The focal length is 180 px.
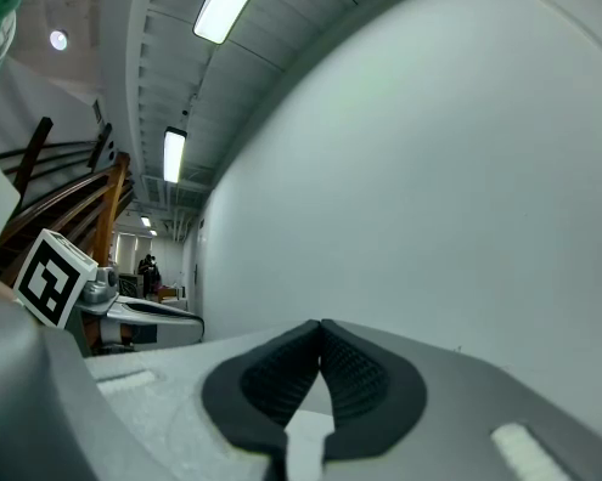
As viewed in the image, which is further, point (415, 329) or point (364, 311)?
point (364, 311)

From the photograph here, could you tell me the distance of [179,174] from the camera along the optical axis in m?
2.175

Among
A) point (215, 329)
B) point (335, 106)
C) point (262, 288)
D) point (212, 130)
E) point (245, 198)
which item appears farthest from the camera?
point (212, 130)

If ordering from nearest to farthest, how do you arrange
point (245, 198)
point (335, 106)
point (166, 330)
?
point (166, 330)
point (335, 106)
point (245, 198)

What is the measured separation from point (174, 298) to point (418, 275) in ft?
20.475

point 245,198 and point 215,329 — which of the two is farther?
point 215,329

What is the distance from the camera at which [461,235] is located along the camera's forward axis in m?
0.275

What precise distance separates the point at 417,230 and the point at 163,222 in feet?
20.247

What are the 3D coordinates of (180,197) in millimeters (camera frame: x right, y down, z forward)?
(-2404, -822, 3306)

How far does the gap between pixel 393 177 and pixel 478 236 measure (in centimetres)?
23.9

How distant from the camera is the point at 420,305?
0.326m

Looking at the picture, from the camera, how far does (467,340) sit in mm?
239

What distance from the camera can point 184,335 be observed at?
173 millimetres

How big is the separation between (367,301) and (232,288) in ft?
3.515

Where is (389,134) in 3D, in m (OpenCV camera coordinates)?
(0.238, -0.290, 0.418)

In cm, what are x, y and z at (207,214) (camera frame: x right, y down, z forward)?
(-139.9, -37.5, 260.6)

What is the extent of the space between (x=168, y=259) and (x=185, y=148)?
5.125 meters

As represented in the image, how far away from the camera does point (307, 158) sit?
0.718 metres

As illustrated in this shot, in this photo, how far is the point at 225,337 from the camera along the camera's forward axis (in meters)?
1.353

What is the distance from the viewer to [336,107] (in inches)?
23.94

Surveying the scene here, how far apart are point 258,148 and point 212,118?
970 mm

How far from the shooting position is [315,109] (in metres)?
0.720

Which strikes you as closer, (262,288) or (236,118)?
(262,288)
